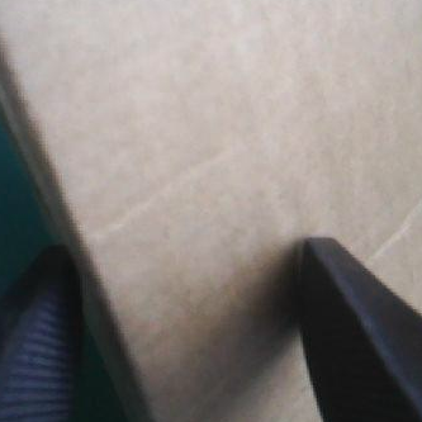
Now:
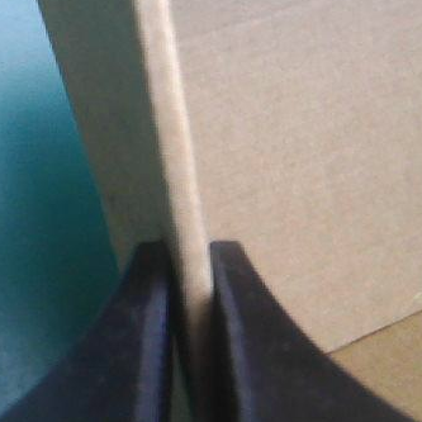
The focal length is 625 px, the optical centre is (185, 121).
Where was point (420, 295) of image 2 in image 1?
hidden
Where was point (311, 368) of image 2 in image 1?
on the gripper
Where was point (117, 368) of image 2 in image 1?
on the gripper
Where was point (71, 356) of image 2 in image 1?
on the gripper
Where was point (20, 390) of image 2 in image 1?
out of view
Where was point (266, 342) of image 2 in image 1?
on the gripper
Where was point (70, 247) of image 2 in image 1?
out of view
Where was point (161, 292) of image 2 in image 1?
on the gripper
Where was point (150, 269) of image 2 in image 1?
on the gripper
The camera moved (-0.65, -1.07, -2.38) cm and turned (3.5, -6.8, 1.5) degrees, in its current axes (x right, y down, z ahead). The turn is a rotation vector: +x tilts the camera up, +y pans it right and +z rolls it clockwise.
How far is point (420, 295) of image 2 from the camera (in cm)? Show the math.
Match in image 1: hidden, so can't triangulate
Estimated depth ≈ 25.6 cm
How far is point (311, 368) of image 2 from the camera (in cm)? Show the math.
Match in image 1: it moves with the camera, so can't triangulate
Estimated depth ≈ 7.5 cm
